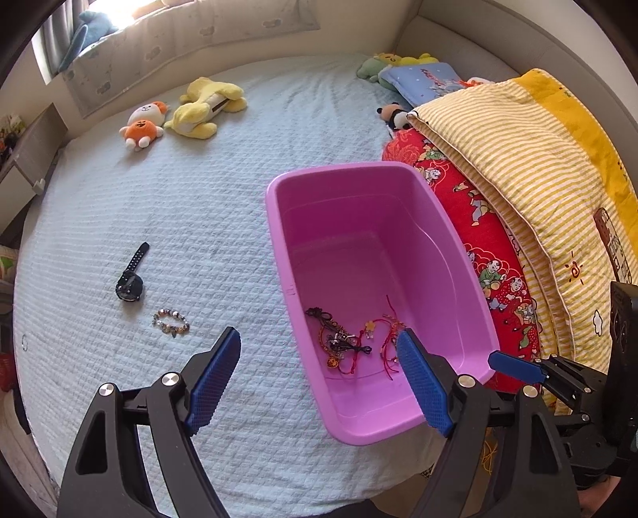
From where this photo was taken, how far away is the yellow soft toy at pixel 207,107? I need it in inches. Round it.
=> 20 in
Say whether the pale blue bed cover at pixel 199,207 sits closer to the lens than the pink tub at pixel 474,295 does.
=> No
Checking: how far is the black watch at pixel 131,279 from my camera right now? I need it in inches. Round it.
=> 15 in
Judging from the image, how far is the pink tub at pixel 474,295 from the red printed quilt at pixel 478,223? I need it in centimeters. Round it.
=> 12 cm
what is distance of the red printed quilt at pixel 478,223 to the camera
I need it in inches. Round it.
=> 13 in
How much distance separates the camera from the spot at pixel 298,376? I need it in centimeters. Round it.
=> 40 cm
